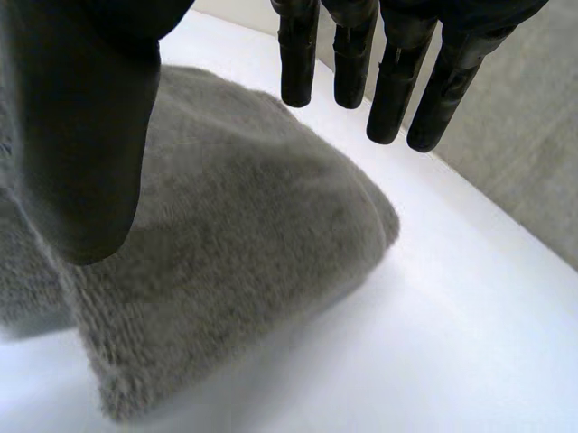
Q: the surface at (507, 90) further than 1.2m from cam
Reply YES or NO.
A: NO
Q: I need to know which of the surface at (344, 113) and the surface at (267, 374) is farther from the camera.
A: the surface at (344, 113)
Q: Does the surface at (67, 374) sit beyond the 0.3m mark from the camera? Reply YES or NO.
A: NO
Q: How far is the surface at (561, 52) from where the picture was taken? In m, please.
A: around 0.511m
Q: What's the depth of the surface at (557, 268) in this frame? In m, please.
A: around 0.501m
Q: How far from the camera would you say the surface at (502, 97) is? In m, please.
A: around 0.570m
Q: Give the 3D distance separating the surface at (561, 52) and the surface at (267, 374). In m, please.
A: around 0.601m
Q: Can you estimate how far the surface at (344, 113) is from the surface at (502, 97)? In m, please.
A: around 0.254m
